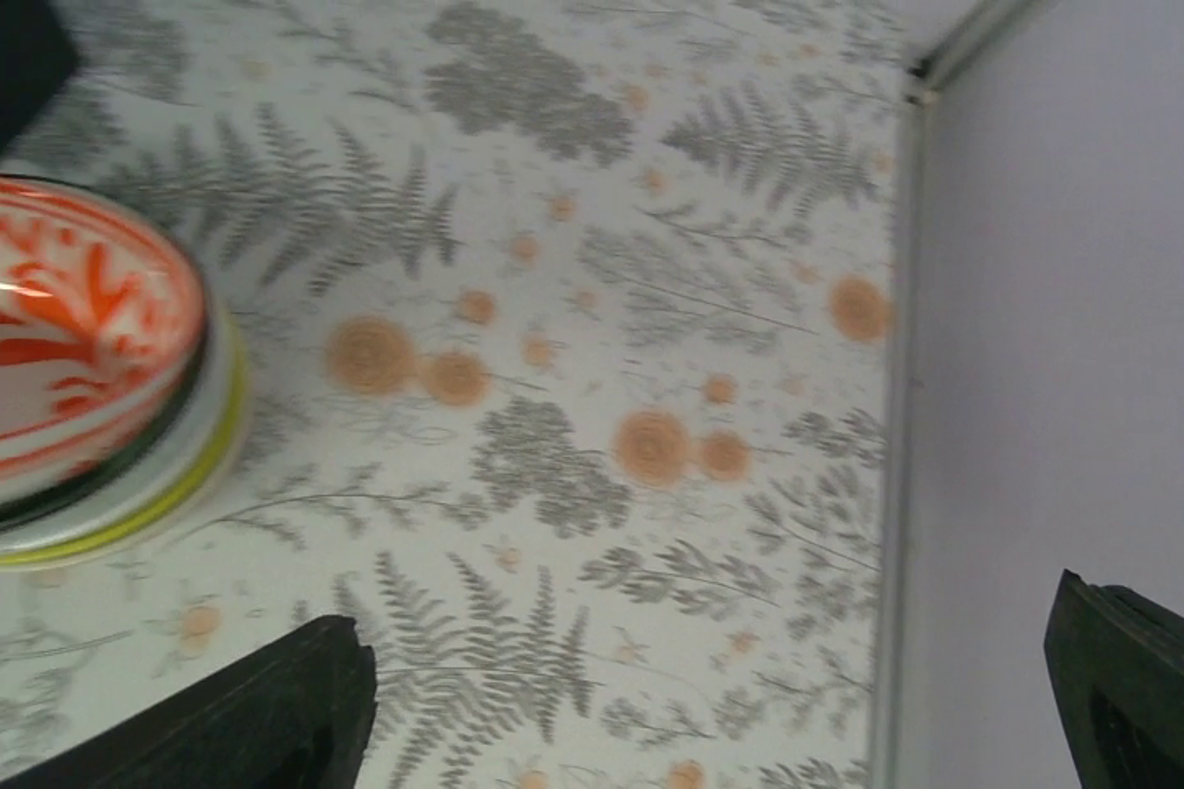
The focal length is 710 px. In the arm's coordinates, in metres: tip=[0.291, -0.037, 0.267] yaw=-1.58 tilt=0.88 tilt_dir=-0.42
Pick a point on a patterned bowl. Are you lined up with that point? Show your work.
Patterned bowl: pixel (97, 286)
Going straight down, the gripper lands at: (474, 649)
Error right in the picture ≈ -0.136 m
Error up in the picture ≈ 0.106 m
Picture right, in the arm's axes = (cos(yaw), sin(yaw)) = (cos(-1.58), sin(-1.58)) = (-0.009, -1.000)
Picture up, in the arm's axes = (-sin(yaw), cos(yaw)) = (1.000, -0.009)
Move = error right × picture right + error up × picture up = -0.136 × (-0.009, -1.000) + 0.106 × (1.000, -0.009) = (0.107, 0.135) m
Target = tip + move = (0.291, -0.037) + (0.107, 0.135) = (0.398, 0.098) m
Length of the move = √(0.107² + 0.135²) = 0.172 m
Lined up (within 0.02 m)? 0.172 ≥ 0.02, so no
